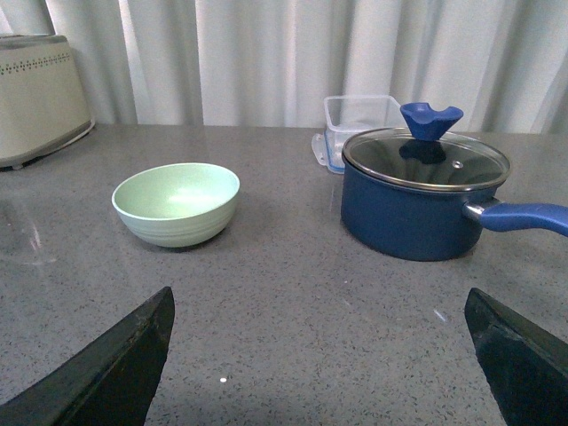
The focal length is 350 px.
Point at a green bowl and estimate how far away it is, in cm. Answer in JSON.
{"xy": [172, 204], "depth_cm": 43.4}
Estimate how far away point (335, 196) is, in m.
0.491
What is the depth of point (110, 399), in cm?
7.0
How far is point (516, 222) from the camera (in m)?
0.287
